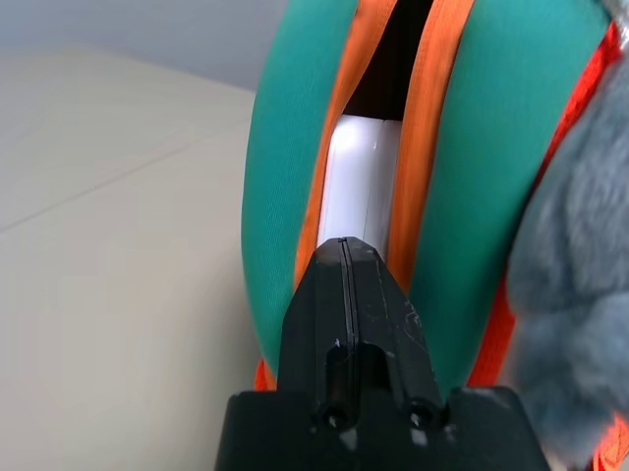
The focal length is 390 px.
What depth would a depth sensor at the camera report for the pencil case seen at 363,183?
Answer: 0.120 m
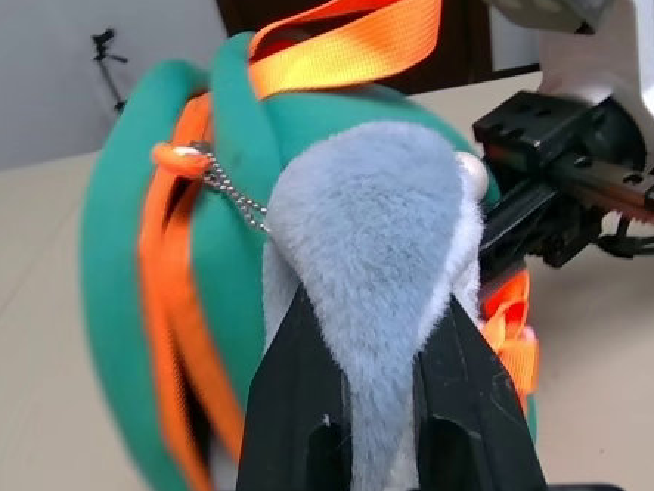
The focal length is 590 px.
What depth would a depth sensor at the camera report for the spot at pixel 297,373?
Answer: 0.091 m
